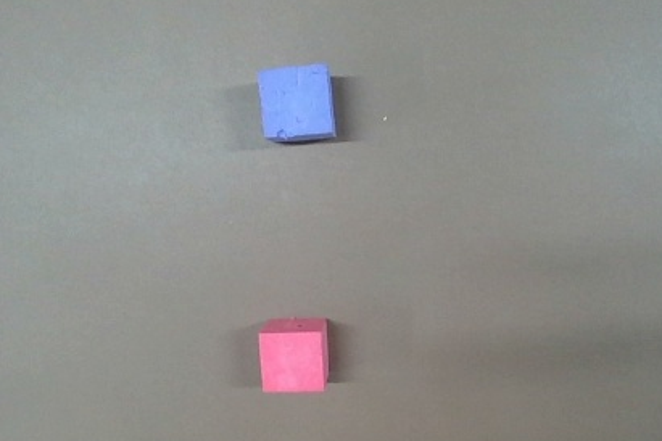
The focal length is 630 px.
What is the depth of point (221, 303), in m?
0.649
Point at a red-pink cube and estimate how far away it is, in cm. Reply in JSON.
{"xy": [292, 343], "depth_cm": 59.5}
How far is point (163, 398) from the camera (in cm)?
67.2
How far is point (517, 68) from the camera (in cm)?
59.3
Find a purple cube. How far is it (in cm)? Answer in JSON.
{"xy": [295, 94], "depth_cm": 54.8}
